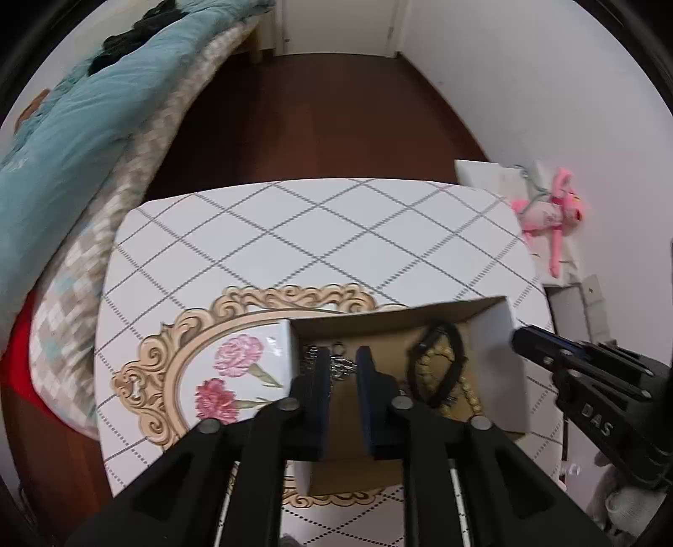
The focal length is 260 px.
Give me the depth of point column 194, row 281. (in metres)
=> 0.233
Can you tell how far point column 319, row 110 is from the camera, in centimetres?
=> 102.0
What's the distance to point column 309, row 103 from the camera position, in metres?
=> 1.037
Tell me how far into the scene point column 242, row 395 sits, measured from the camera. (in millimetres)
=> 201
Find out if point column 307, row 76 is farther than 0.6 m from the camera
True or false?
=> True.
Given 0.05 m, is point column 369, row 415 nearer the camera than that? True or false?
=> False.
